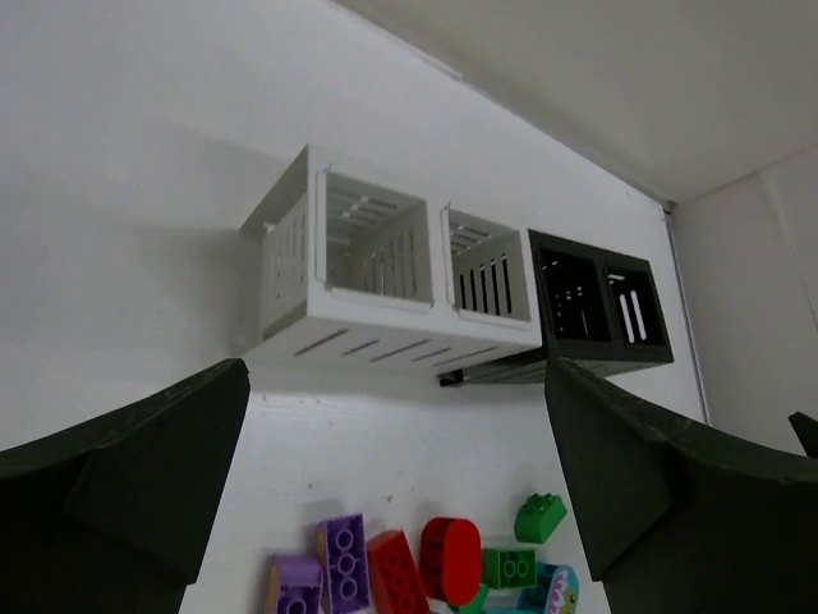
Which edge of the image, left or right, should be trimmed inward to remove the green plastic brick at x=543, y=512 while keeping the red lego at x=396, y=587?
right
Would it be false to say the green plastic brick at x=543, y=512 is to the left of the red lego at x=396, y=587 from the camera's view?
yes
